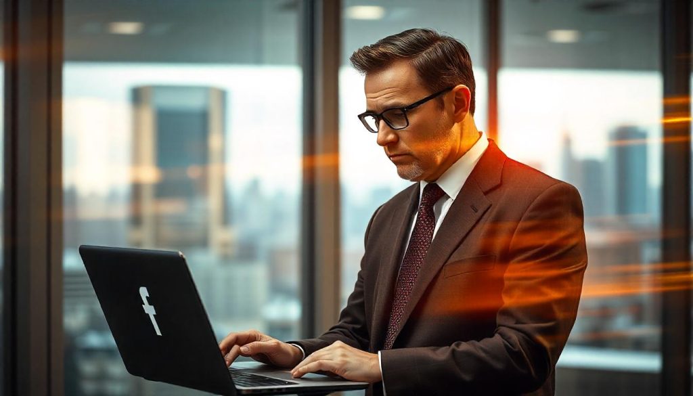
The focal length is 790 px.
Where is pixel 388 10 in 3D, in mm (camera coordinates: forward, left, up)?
(3775, -199, 895)

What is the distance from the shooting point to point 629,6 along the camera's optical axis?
13.0 feet

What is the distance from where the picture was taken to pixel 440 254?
1803 millimetres

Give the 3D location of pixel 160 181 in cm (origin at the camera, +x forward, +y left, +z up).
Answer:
(339, 80, 7)

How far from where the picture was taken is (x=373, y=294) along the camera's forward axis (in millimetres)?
2039

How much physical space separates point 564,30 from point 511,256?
2.49 m

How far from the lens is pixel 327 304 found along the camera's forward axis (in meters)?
3.63

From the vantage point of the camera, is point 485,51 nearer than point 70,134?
No

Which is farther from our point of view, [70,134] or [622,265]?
[622,265]

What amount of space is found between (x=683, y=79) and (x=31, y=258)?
313 cm

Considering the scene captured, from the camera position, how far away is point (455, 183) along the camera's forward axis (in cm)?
192

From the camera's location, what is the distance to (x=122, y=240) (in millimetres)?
3314

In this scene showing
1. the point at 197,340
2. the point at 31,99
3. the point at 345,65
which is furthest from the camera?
the point at 345,65

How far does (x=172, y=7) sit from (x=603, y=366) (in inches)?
104

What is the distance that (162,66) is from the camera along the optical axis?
3.42m

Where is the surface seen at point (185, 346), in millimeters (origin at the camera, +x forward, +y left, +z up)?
(1563, 318, -294)

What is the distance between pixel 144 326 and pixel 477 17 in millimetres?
2707

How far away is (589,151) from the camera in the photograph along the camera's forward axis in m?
3.88

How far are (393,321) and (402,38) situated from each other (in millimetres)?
677

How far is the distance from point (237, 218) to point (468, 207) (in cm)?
187

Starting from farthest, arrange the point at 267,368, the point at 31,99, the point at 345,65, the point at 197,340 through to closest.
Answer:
the point at 345,65
the point at 31,99
the point at 267,368
the point at 197,340

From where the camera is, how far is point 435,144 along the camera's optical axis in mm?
1879

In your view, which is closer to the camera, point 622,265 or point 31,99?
point 31,99
